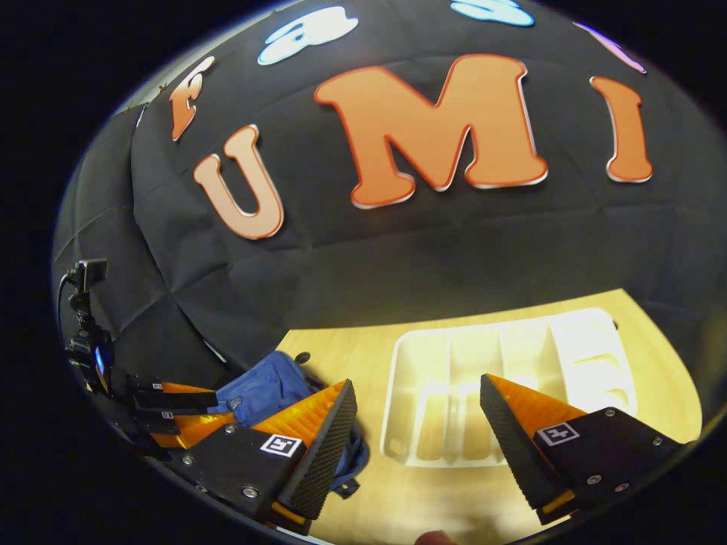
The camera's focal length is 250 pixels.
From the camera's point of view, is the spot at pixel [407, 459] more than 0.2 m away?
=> Yes
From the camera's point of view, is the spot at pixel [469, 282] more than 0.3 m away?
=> Yes
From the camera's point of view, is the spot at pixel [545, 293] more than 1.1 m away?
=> No
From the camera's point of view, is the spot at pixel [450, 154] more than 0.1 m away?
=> Yes
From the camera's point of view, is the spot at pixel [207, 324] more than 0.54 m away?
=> Yes
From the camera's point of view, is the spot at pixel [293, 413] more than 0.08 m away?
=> Yes
